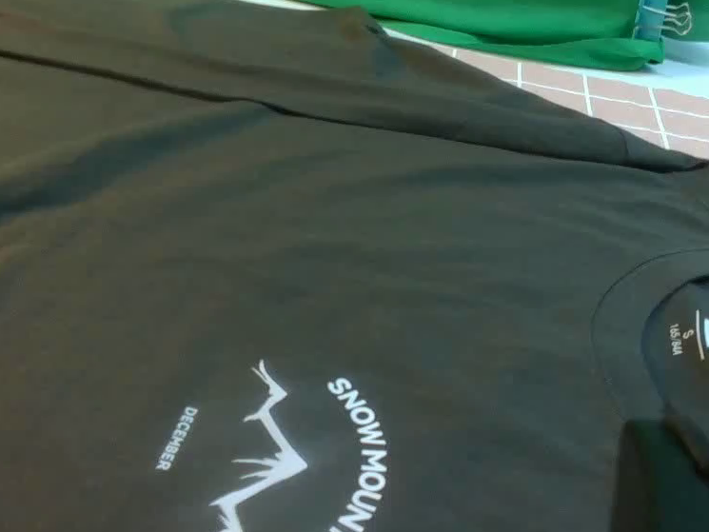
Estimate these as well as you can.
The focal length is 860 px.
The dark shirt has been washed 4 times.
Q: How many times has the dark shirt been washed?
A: The dark shirt has been washed 4 times.
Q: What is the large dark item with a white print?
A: It is a dark shirt laid out flat.
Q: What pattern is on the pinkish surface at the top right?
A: A grid of white lines
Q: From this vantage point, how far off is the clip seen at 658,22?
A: 68.5 cm.
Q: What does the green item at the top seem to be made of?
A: Fabric
